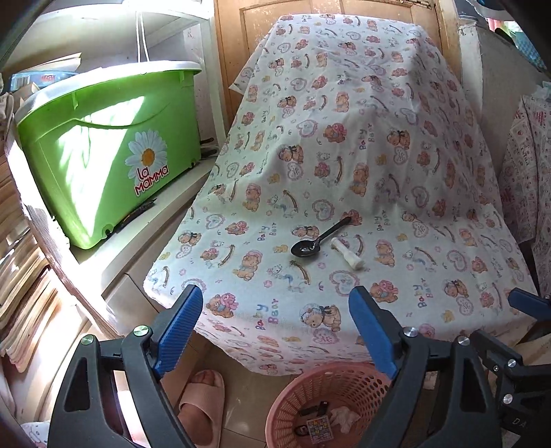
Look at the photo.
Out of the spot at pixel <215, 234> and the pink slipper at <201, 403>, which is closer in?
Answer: spot at pixel <215, 234>
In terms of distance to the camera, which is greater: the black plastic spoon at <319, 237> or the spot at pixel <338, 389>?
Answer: spot at pixel <338, 389>
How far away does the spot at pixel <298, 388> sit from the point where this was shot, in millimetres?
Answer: 307
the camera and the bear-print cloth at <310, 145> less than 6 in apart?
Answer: nope
